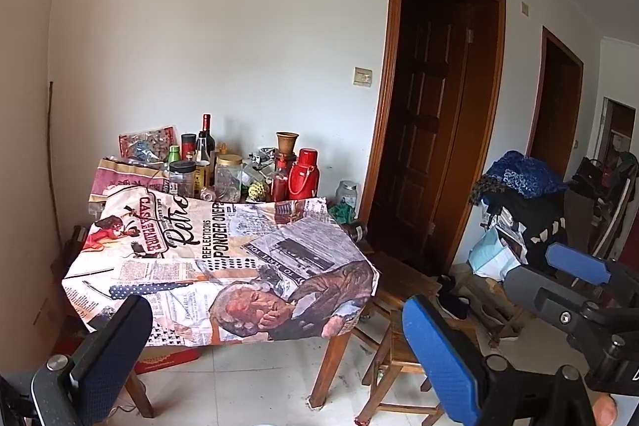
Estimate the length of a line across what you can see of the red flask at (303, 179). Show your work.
Physical span ≈ 17.3 cm
Edge pixels: (303, 148), (303, 198)
Span in pixels = 198 - 148 = 50 px
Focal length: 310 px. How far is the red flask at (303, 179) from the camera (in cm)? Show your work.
Distance from the camera = focal length · physical span / span in pixels = 310 · 17.3 / 50 = 107.3 cm
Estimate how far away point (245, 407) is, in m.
1.055
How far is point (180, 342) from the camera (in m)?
0.711
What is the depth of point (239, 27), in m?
1.084
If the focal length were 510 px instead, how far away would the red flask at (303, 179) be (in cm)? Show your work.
Distance from the camera = focal length · physical span / span in pixels = 510 · 17.3 / 50 = 176.5 cm
